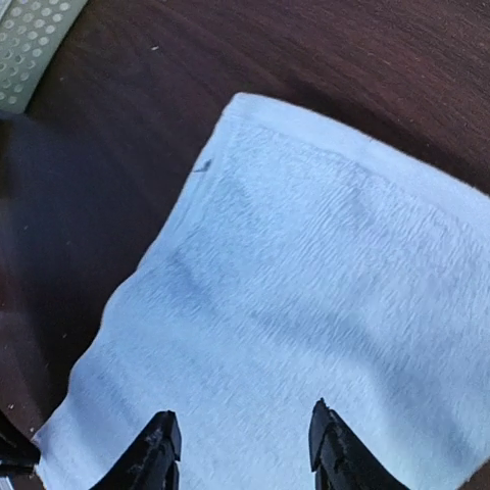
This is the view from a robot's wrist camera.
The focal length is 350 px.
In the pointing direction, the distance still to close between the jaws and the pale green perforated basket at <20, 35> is 27 centimetres.
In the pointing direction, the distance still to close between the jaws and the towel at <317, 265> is 6 centimetres.
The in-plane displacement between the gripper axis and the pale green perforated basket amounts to 23 centimetres to the left and 18 centimetres up.
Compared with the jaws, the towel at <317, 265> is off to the right.
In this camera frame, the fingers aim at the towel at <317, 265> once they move up.
